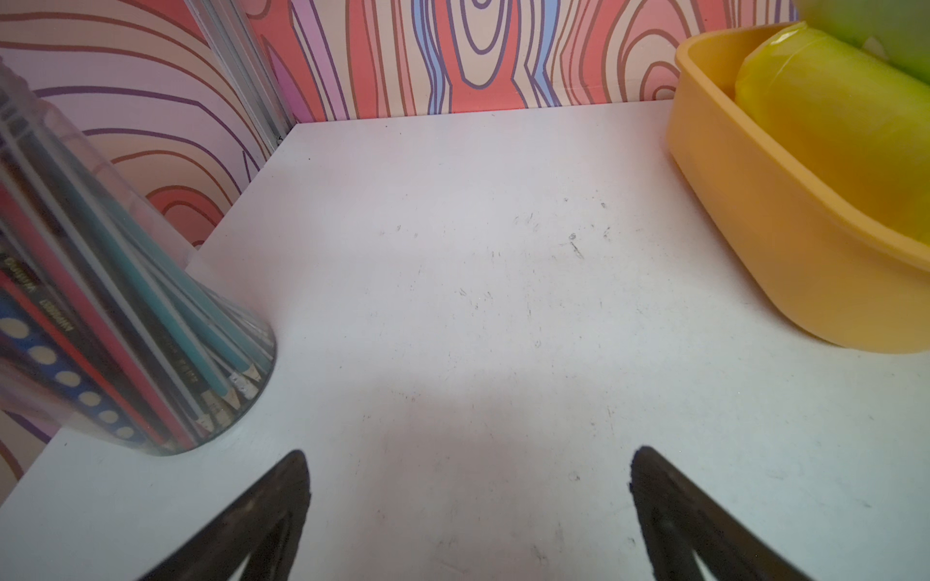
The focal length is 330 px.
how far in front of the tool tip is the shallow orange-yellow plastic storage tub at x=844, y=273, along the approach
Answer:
64 mm
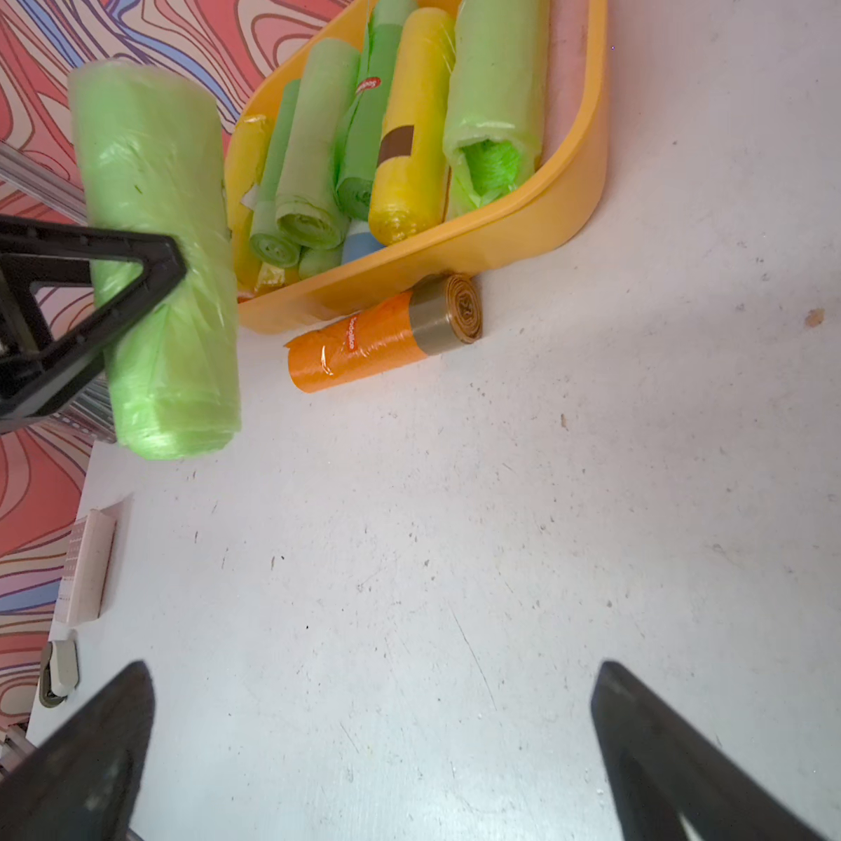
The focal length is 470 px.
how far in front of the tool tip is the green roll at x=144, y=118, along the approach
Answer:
157 mm
